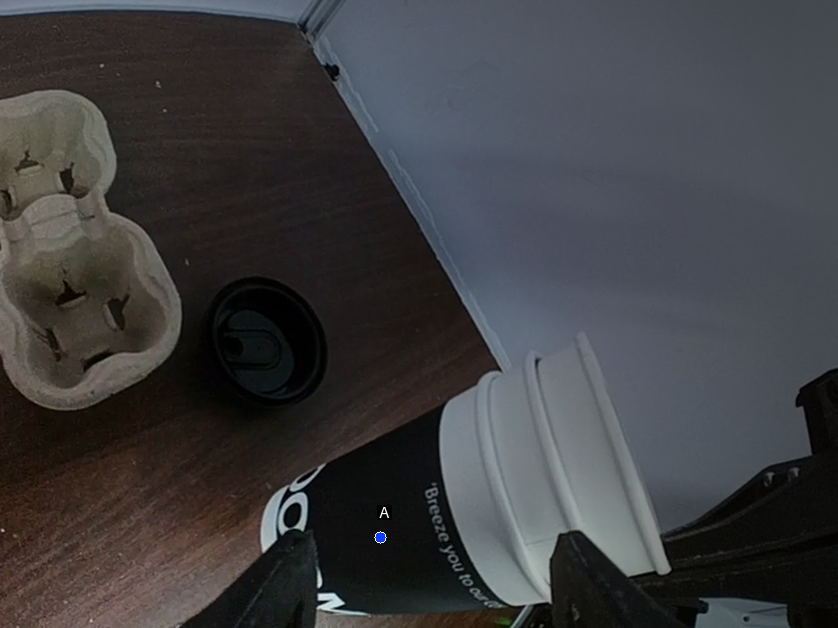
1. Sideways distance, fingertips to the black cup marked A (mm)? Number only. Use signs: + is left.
+17
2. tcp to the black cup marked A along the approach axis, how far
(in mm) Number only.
26
